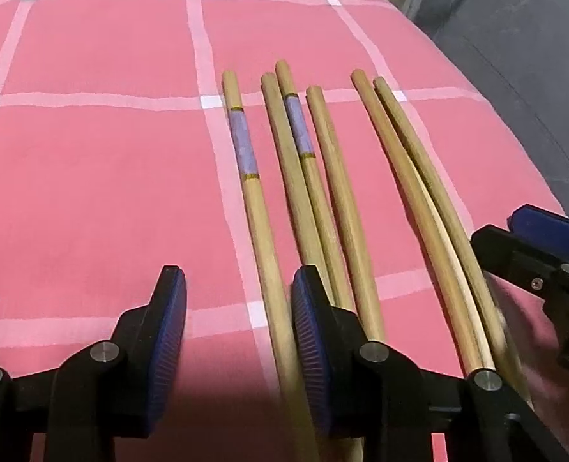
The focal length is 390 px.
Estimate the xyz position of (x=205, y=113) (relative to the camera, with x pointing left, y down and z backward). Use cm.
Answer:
(3.5, -5.2, -16.6)

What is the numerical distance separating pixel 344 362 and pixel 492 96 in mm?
828

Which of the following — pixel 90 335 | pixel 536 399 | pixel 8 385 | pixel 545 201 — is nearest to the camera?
pixel 8 385

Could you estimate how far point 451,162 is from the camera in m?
0.193

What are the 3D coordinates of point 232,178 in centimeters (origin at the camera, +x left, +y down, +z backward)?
(2.1, -2.1, -15.3)

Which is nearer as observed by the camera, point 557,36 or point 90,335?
point 90,335

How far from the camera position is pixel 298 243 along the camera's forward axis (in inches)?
5.70

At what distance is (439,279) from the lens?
149 mm

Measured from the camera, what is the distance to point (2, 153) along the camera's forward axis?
123 mm

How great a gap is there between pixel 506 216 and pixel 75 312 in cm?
20.0

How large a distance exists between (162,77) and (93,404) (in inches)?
6.04

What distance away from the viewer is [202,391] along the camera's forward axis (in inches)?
4.28

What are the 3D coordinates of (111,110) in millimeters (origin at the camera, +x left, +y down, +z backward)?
(74, -51, -151)

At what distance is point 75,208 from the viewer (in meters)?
0.125

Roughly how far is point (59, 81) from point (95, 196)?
68 mm

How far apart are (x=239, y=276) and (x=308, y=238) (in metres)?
0.030

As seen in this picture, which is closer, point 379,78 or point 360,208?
point 360,208

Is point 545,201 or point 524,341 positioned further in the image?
point 545,201

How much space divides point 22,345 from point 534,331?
0.660 ft

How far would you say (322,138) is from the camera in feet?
0.567

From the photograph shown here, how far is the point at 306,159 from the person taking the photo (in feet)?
0.533

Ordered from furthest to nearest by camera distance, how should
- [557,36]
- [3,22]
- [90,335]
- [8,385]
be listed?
[557,36], [3,22], [90,335], [8,385]

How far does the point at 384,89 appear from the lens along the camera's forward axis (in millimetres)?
203
